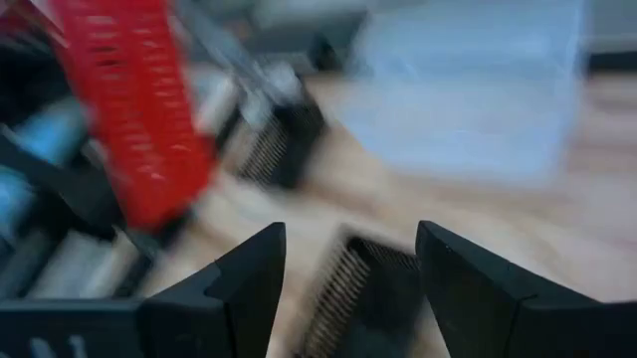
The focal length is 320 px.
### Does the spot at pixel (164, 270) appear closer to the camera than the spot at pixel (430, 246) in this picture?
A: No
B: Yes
A

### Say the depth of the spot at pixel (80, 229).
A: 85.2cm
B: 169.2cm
A

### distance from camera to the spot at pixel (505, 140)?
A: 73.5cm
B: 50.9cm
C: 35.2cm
C

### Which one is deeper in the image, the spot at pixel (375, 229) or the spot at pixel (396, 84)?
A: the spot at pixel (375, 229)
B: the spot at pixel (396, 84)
B

